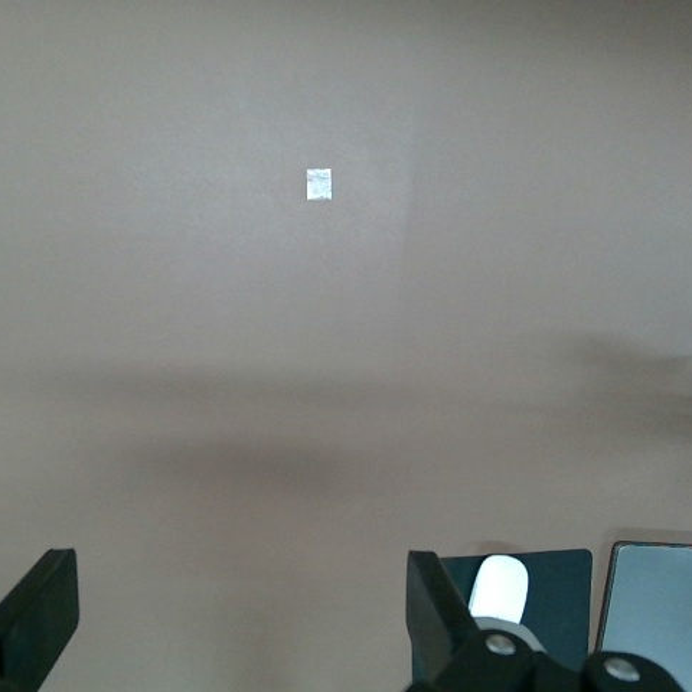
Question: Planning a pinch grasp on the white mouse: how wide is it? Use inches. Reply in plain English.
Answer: About 2.3 inches.

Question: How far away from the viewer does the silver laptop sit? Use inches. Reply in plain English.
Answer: Depth: 24.7 inches.

